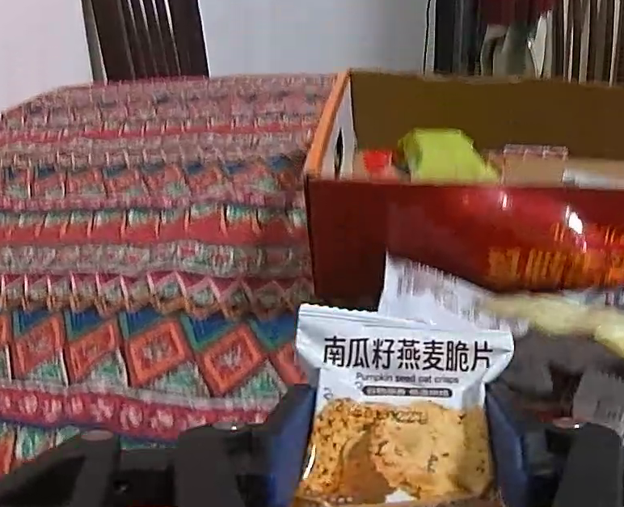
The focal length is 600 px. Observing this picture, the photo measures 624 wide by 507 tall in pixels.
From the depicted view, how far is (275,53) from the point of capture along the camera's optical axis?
1.939 m

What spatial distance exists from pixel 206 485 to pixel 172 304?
24.4cm

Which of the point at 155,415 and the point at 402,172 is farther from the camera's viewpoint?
the point at 402,172

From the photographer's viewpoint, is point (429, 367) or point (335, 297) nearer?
point (429, 367)

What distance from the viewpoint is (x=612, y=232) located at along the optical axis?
0.892 ft

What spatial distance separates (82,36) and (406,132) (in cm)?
63.1

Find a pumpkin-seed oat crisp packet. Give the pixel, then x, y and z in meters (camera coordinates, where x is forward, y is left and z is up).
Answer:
[403,399], at (0.146, -0.022, -0.036)

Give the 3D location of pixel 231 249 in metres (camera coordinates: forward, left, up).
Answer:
(0.370, 0.050, 0.002)

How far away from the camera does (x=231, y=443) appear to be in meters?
0.101

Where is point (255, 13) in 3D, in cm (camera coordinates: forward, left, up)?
(179.9, 19.6, 75.1)

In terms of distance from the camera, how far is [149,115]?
0.633 m

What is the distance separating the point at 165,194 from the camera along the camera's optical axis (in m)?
0.446

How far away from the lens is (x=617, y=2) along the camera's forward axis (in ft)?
4.844

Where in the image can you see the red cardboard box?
(581, 237)

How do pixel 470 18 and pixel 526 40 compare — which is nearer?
pixel 526 40

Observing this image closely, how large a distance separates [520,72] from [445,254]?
146.9cm

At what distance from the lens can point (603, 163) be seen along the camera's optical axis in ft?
1.530

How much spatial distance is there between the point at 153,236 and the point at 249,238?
0.066 metres

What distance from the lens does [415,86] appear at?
471 millimetres
